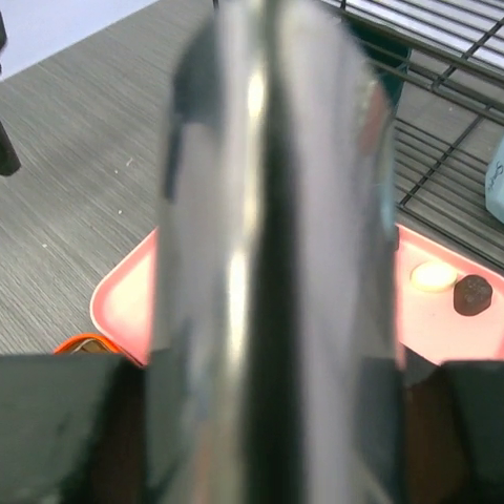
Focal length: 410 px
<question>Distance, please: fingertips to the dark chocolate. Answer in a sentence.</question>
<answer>The fingertips are 222mm from the dark chocolate.</answer>
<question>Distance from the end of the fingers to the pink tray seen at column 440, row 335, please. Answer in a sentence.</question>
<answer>I'd put it at 210mm.</answer>
